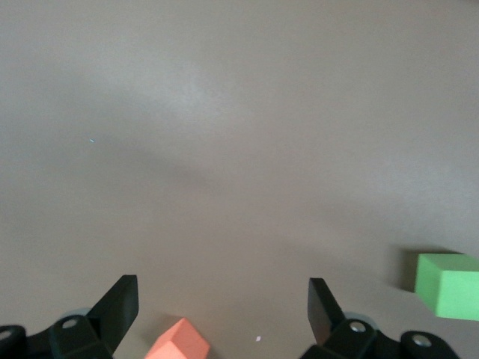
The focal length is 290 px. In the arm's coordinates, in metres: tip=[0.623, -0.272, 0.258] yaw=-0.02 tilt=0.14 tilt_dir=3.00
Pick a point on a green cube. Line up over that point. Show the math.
Green cube: at (448, 284)
Spot straight below the gripper: (260, 212)
Error right in the image: about 0.227 m
Error up in the image: about -0.075 m
Image right, in the arm's axes = (cos(yaw), sin(yaw)) = (cos(-0.02), sin(-0.02)) = (1.000, -0.020)
Image up, in the arm's axes = (-sin(yaw), cos(yaw)) = (0.020, 1.000)
Move = error right * image right + error up * image up = 0.227 * (1.000, -0.020) + (-0.075) * (0.020, 1.000) = (0.226, -0.080) m
Target = tip + move = (0.623, -0.272) + (0.226, -0.080) = (0.849, -0.352) m
Length of the move = sqrt(0.226^2 + (-0.080)^2) = 0.240 m
Lined up before the move (within 0.02 m)? 0.240 >= 0.02, so no
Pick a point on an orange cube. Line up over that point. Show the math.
Orange cube: at (178, 342)
Spot straight below the gripper: (260, 212)
Error right in the image: about -0.117 m
Error up in the image: about -0.184 m
Image right, in the arm's axes = (cos(yaw), sin(yaw)) = (cos(-0.02), sin(-0.02)) = (1.000, -0.020)
Image up, in the arm's axes = (-sin(yaw), cos(yaw)) = (0.020, 1.000)
Move = error right * image right + error up * image up = -0.117 * (1.000, -0.020) + (-0.184) * (0.020, 1.000) = (-0.121, -0.182) m
Target = tip + move = (0.623, -0.272) + (-0.121, -0.182) = (0.502, -0.454) m
Length of the move = sqrt((-0.121)^2 + (-0.182)^2) = 0.219 m
Lined up before the move (within 0.02 m)? 0.219 >= 0.02, so no
